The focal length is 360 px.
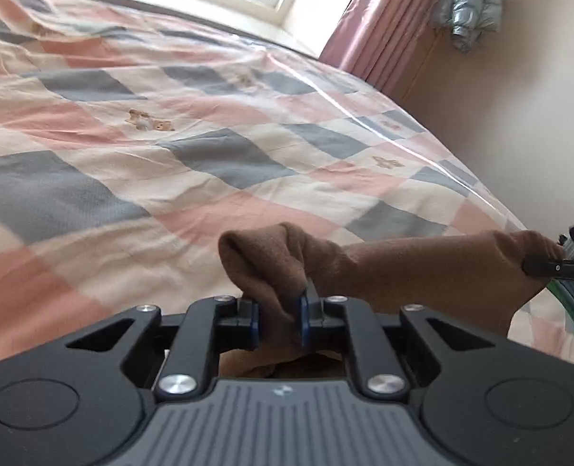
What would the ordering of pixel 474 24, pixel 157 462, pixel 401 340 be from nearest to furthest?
1. pixel 157 462
2. pixel 401 340
3. pixel 474 24

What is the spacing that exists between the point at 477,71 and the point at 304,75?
142.5 centimetres

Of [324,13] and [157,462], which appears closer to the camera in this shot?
[157,462]

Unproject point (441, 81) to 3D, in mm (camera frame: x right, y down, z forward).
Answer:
(991, -951, 1980)

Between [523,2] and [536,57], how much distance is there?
0.378 m

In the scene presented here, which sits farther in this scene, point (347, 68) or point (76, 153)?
point (347, 68)

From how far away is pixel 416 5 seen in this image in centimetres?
160.1

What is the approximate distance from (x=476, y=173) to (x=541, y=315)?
1.539 metres

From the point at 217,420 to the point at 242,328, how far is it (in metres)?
0.044

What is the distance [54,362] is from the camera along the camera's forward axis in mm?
61

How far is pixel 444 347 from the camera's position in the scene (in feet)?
0.242

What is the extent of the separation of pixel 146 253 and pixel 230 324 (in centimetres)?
24.3

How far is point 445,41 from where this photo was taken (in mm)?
1774

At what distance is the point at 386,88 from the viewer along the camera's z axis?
1.961 meters

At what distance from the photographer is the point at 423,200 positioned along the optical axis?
2.042 feet

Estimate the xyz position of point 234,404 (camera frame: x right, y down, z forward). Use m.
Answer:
(-0.009, 0.031, 0.058)

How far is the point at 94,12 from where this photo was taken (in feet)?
2.245

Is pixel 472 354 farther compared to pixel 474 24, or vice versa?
pixel 474 24

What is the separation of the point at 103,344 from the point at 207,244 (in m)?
0.287

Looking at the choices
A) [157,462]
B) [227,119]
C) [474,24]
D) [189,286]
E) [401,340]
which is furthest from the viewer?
[474,24]

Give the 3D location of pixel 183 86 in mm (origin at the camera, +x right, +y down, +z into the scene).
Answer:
(-197, -274, 617)

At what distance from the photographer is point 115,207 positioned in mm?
328

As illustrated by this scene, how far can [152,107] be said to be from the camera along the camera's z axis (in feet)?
1.686
